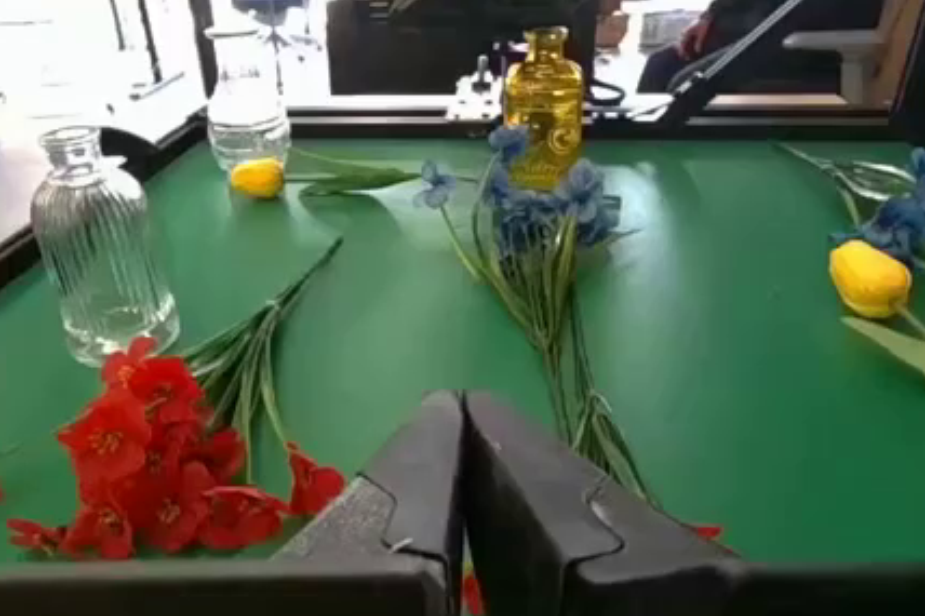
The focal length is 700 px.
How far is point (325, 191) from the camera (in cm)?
61.9
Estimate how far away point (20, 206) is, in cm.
292.0
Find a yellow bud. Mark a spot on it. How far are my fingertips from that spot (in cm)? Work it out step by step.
Where the fingertips would meet: at (459, 422), depth ≈ 11.0 cm
Yellow bud: at (869, 275), depth ≈ 38.7 cm
Forward = object depth - fingertip depth = 38.7 - 11.0 = 27.7 cm
Right of the fingertips ≈ 25.5 cm
Down from the fingertips ≈ -3.3 cm
Total distance = sqrt(forward^2 + right^2 + down^2) = sqrt(27.7^2 + 25.5^2 + (-3.3)^2) = 37.8 cm
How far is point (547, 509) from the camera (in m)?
0.067
